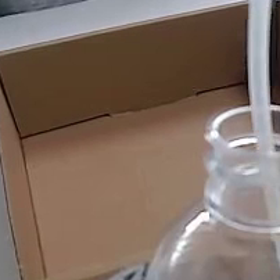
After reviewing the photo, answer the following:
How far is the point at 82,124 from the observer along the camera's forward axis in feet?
1.40

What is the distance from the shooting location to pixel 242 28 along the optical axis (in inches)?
16.20

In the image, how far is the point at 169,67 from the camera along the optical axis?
0.41m

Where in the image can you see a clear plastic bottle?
(254, 269)

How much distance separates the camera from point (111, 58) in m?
0.40

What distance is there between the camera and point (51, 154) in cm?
40.8

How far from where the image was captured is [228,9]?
1.310 feet

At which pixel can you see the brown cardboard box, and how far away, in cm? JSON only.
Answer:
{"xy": [131, 85], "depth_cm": 41.6}

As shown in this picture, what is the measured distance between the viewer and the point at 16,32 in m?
0.54

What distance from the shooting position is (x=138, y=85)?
0.42m
